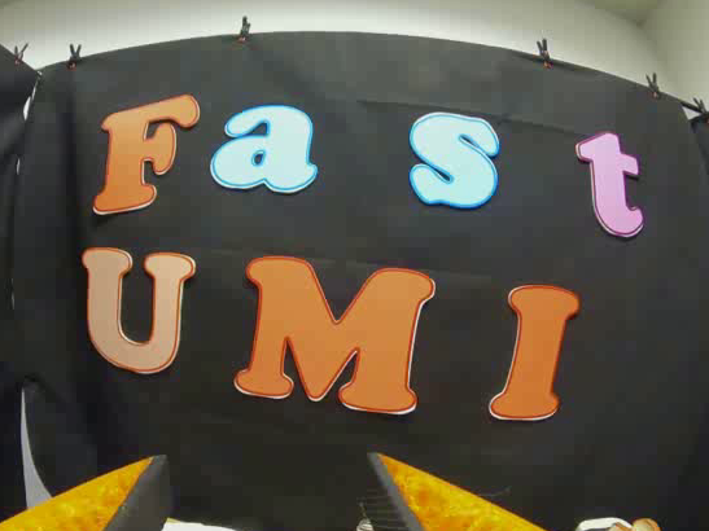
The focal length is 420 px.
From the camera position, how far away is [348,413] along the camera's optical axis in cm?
75.8

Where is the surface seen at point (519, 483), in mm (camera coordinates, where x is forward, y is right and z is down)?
(713, 376, 496)

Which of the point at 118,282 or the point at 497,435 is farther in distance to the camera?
the point at 118,282

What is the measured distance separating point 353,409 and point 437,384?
0.172m

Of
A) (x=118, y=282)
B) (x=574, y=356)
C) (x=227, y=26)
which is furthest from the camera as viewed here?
(x=227, y=26)

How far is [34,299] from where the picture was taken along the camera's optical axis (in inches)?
33.11

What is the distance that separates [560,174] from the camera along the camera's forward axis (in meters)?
0.774

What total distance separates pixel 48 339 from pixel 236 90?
2.846ft

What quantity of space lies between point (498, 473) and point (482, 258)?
49.4cm

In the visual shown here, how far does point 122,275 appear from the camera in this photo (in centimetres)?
82.6

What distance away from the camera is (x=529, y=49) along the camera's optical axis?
850mm

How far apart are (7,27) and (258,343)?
163.5 cm

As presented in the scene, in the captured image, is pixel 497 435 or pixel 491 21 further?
pixel 491 21

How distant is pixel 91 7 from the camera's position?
95.1 centimetres

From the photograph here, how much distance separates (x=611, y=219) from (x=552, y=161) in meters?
0.181

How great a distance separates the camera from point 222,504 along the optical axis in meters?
0.752

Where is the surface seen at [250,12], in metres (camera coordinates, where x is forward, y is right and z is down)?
(0.917, -0.232, -0.798)

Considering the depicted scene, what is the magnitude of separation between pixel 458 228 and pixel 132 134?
787 millimetres

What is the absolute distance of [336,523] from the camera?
0.731 metres

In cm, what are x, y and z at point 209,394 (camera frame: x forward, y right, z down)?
(78.2, -29.4, 30.5)

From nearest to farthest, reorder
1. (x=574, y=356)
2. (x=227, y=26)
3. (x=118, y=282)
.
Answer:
(x=574, y=356) < (x=118, y=282) < (x=227, y=26)

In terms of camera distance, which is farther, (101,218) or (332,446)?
(101,218)

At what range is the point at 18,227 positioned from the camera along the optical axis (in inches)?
33.14
